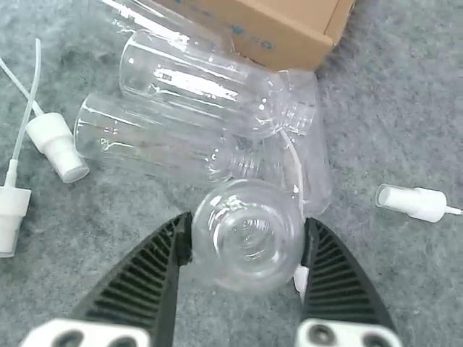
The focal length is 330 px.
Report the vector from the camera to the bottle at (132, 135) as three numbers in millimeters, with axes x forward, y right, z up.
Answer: [229, -74, 27]
